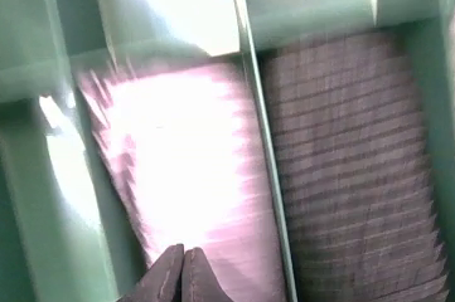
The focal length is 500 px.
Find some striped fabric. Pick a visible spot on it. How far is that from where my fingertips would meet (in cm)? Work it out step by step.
Where the fingertips would meet: pixel (183, 257), depth: about 14.9 cm
Striped fabric: pixel (344, 111), depth: about 16.2 cm
Forward = object depth - fingertip depth = 16.2 - 14.9 = 1.3 cm
Right of the fingertips: about 5.2 cm
Down from the fingertips: about -4.6 cm
Total distance = sqrt(forward^2 + right^2 + down^2) = sqrt(1.3^2 + 5.2^2 + (-4.6)^2) = 7.1 cm
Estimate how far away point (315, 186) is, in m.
0.16
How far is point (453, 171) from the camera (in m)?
0.16
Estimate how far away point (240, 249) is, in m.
0.16
